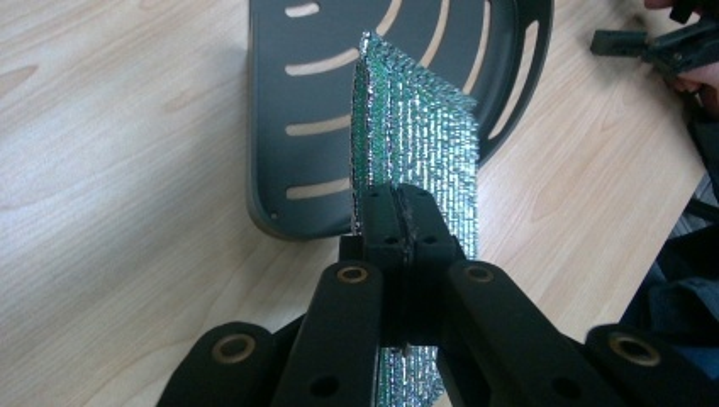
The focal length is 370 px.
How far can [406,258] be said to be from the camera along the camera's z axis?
0.082 metres

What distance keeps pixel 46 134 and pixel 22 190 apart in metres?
0.031

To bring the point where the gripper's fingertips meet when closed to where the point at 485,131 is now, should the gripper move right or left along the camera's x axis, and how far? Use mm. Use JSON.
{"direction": "right", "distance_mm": 87}

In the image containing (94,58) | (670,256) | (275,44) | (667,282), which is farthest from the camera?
(670,256)

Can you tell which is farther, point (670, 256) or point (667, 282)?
point (670, 256)

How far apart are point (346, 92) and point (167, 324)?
178 millimetres

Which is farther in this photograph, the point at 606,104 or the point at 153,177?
the point at 606,104

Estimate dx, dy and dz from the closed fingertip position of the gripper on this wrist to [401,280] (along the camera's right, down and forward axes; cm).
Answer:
(0.0, 1.0, -3.1)

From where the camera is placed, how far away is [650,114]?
1.194 feet

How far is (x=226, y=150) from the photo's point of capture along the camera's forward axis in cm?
21.9

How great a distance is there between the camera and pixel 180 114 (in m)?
0.212

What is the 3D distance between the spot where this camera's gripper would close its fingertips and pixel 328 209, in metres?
0.126

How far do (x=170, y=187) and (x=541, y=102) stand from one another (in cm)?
29.4

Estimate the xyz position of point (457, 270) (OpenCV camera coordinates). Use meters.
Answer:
(0.020, 0.014, 0.075)

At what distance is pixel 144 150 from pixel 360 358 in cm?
19.9

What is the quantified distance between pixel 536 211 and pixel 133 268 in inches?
11.23

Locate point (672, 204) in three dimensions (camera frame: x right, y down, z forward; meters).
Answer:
(0.308, 0.000, 0.360)

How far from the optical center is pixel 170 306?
199 mm

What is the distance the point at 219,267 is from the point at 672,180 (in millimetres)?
426

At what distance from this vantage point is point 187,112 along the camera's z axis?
0.701ft

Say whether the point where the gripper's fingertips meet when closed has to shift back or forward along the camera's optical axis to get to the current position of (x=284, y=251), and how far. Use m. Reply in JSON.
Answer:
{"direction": "forward", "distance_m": 0.111}

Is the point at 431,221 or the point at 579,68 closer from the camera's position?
the point at 431,221

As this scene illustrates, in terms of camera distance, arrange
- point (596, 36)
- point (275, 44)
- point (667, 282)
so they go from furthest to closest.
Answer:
point (667, 282), point (596, 36), point (275, 44)

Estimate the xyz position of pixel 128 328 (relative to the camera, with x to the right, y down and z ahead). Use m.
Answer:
(-0.121, 0.065, 0.191)

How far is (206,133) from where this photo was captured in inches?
8.51

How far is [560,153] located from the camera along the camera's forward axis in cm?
31.5

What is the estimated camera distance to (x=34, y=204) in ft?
0.602
